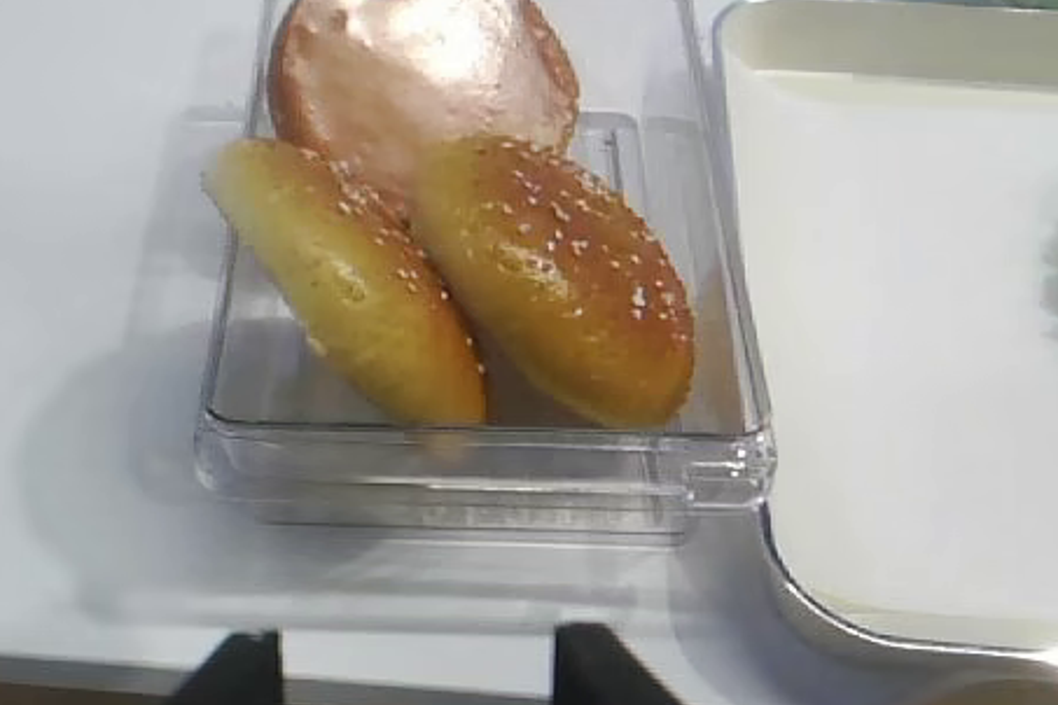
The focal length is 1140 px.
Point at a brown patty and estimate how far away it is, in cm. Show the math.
Position in the image: (386, 71)
Edges: (269, 99), (578, 99)
Span in the image = 578 − 269 = 309 px
Actual span ≈ 10.2 cm
Depth = focal length × actual span / span in the image = 1140 × 10.2 / 309 = 37.6 cm
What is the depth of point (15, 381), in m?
0.36
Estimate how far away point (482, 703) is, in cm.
30.6
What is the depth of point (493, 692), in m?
0.30
